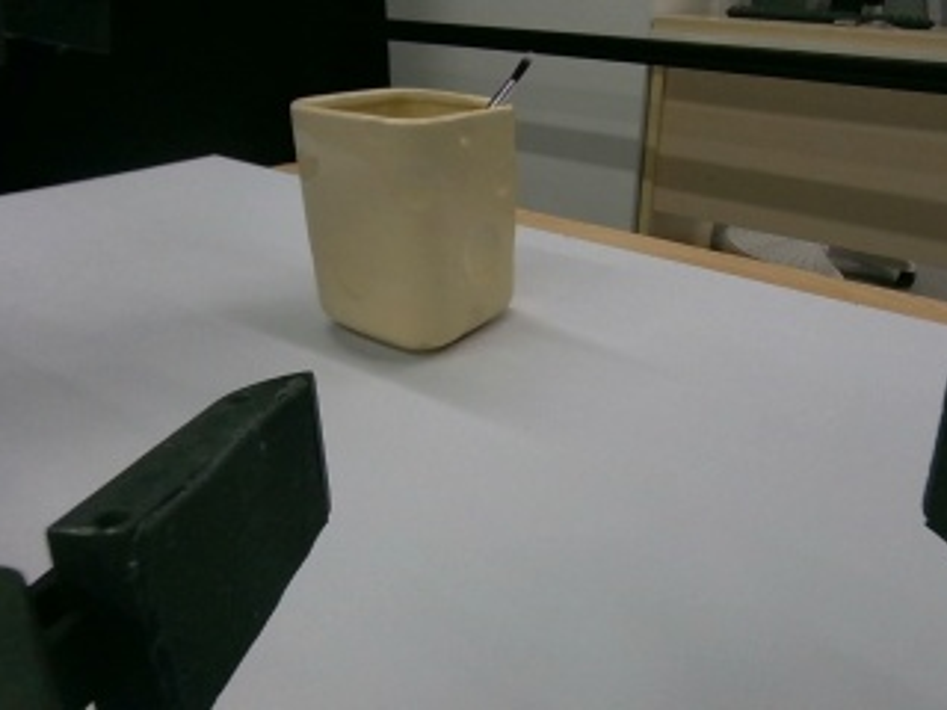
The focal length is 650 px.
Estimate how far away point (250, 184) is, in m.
0.561
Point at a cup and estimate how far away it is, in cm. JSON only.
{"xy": [406, 214], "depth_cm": 27.1}
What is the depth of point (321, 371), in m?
0.296
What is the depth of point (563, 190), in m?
1.631
